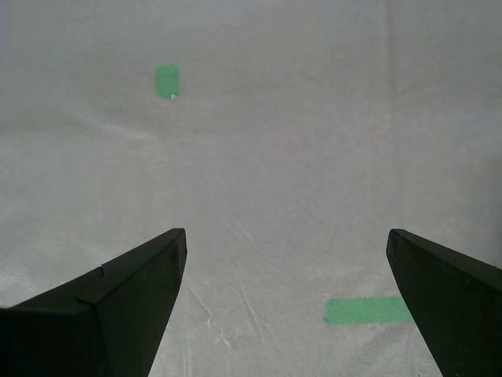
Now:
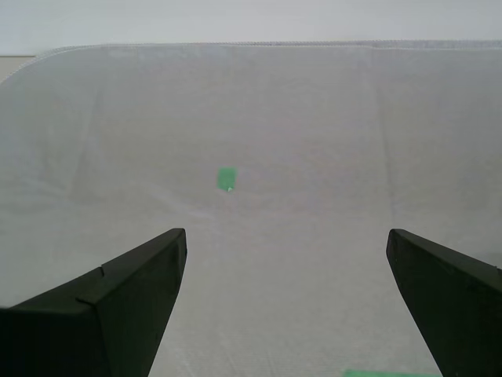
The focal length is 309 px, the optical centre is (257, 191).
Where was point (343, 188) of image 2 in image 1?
[327, 79]
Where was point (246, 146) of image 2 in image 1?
[188, 27]
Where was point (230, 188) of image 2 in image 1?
[174, 96]
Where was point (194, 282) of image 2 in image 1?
[145, 223]
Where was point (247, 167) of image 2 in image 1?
[192, 61]
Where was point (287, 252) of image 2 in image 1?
[256, 175]
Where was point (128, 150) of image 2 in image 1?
[18, 49]
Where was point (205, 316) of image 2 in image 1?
hidden
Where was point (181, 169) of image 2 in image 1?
[101, 72]
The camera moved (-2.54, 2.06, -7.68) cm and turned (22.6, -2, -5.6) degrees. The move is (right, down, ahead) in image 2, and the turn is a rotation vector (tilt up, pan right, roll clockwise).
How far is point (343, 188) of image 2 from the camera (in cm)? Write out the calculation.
Match in image 1: (327, 79)
Lens distortion: small
Corrected for the turn = (327, 79) rotated by (-22.6, 2, 5.6) degrees = (339, 212)
Parallax in y = 212 - 188 = 24 px
Pixels from centre = 212 - 191 = 21 px
Depth = (focal length · move down - pixels from centre · move ahead) / parallax = (309 · 2.06 - 21 · (-7.68)) / 24 = (636.54 - (-161.28)) / 24 = 797.82 / 24 = 33.2 cm
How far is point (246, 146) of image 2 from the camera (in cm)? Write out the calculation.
Match in image 1: (188, 27)
Lens distortion: small
Corrected for the turn = (188, 27) rotated by (-22.6, 2, 5.6) degrees = (215, 158)
Parallax in x = 215 - 246 = -31 px
Pixels from centre = 215 - 257 = -42 px
Depth = (focal length · move right - pixels from centre · move ahead) / parallax = (309 · (-2.54) - (-42) · (-7.68)) / (-31) = (-784.86 - 322.56) / (-31) = -1107.42 / (-31) = 35.7 cm
